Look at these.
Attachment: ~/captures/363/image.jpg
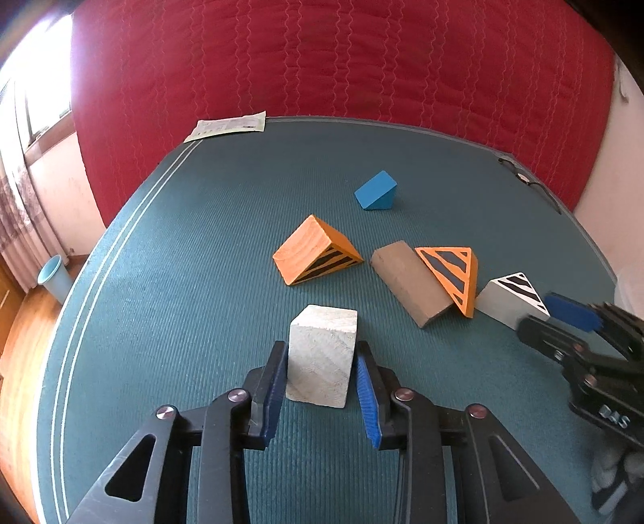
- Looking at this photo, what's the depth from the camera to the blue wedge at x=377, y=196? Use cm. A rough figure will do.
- About 21 centimetres.
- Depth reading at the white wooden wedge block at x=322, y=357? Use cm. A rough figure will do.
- Approximately 11 centimetres.
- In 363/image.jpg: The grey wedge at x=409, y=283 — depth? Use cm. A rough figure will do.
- Roughly 15 centimetres from the viewpoint.
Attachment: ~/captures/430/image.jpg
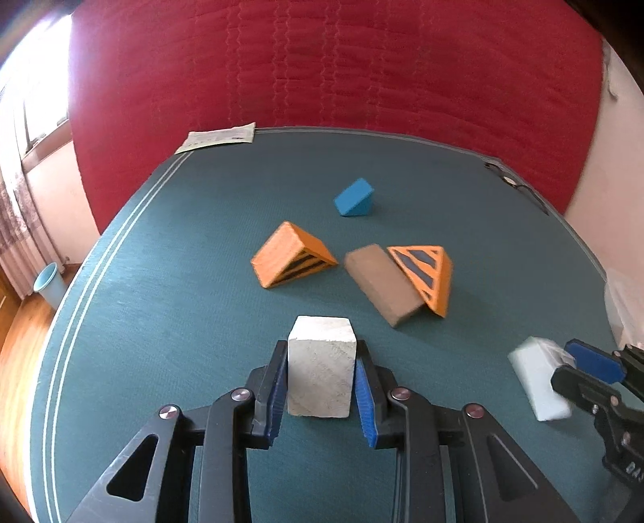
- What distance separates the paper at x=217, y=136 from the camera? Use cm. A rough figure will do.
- Estimated at 38 centimetres.
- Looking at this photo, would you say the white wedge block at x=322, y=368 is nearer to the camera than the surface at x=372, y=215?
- Yes
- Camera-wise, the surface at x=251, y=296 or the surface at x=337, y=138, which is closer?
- The surface at x=251, y=296 is the nearer one.
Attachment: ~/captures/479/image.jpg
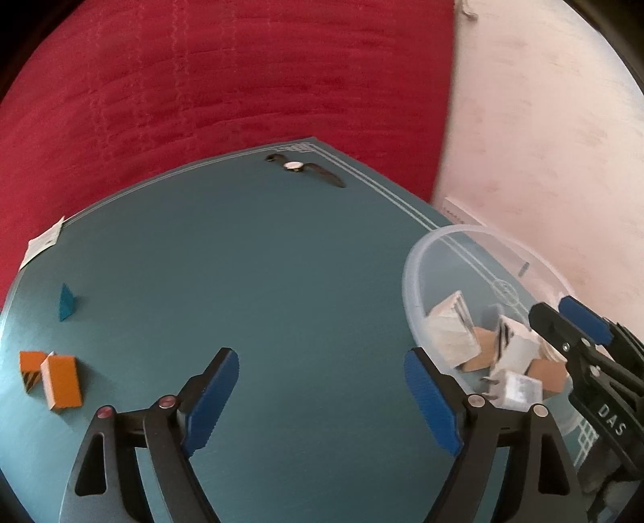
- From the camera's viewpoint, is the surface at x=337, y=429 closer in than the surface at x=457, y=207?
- Yes
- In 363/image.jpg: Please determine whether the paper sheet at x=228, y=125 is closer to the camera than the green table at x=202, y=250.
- No
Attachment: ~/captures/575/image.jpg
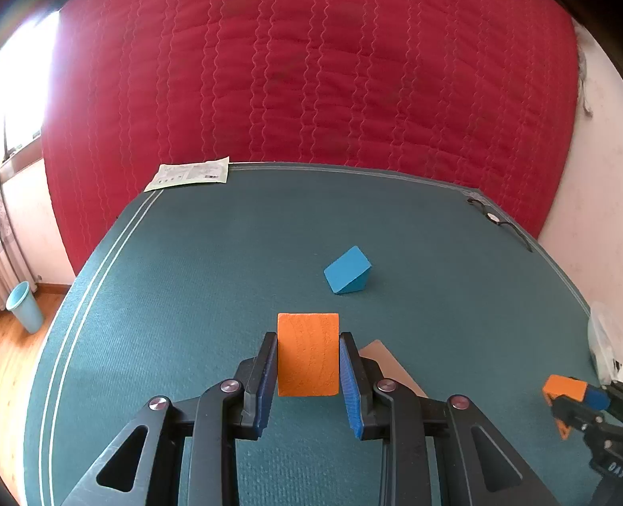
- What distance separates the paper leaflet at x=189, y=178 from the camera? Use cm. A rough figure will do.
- It's about 36 centimetres away.
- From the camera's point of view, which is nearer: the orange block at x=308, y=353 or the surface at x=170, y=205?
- Closer: the orange block at x=308, y=353
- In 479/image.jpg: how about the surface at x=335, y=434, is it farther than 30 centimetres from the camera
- No
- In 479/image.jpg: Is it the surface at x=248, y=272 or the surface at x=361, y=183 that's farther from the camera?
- The surface at x=361, y=183, by depth.
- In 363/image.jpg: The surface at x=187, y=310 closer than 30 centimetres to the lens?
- Yes
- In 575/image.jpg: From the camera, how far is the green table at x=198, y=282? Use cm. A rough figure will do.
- Its depth is about 20 centimetres.
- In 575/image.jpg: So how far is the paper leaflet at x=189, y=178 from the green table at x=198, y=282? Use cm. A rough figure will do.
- 25 centimetres or so.
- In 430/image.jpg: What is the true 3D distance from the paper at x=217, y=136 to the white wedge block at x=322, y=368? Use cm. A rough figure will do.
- 46 centimetres or so.
